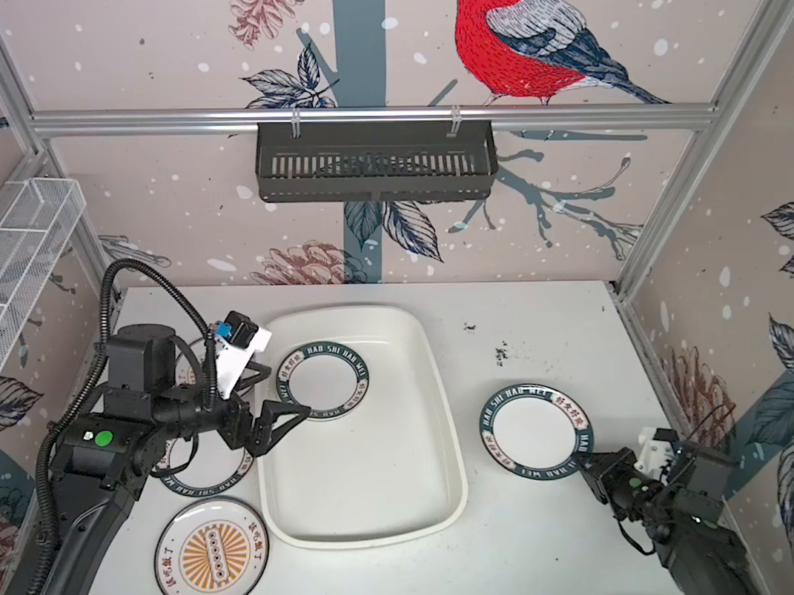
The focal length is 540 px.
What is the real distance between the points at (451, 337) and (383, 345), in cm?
14.4
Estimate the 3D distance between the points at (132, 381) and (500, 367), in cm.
78.1
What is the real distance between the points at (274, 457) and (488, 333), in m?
0.526
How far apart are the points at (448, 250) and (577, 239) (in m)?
0.280
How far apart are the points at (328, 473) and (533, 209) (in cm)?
68.9
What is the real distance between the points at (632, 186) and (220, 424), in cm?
94.4
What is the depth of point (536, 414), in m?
0.923
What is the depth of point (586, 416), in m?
0.897
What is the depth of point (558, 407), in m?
0.925
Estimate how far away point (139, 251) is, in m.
1.206
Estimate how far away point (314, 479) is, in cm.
92.8
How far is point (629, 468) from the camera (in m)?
0.770
